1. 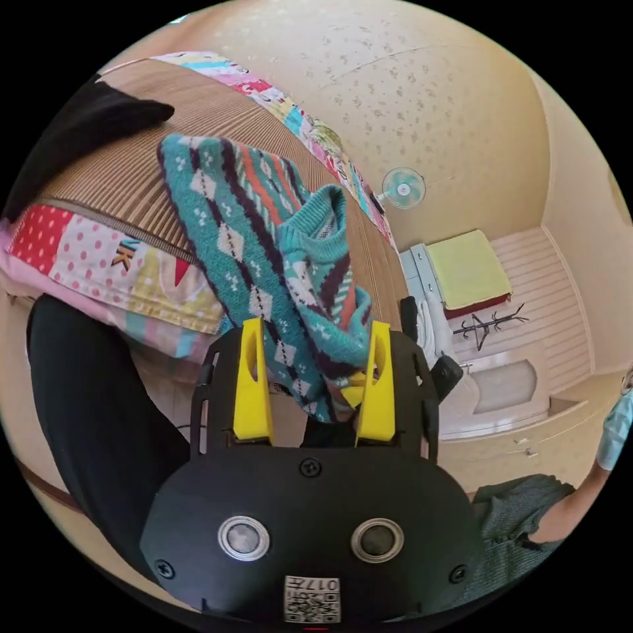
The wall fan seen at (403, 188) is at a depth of 145 cm.
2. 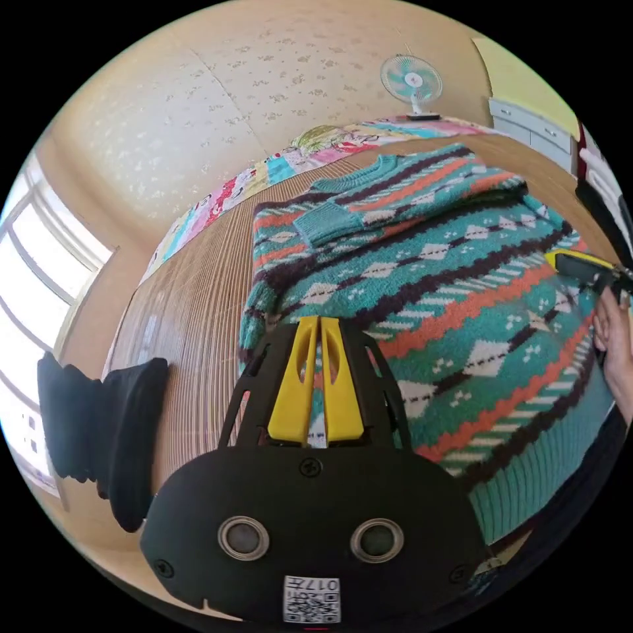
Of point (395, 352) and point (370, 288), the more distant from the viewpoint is point (370, 288).
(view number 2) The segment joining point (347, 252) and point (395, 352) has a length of 17 cm.
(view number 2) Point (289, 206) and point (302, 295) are 27 cm apart.
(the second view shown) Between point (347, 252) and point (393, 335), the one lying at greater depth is point (347, 252).
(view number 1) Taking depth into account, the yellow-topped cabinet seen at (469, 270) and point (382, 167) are 186 cm apart.
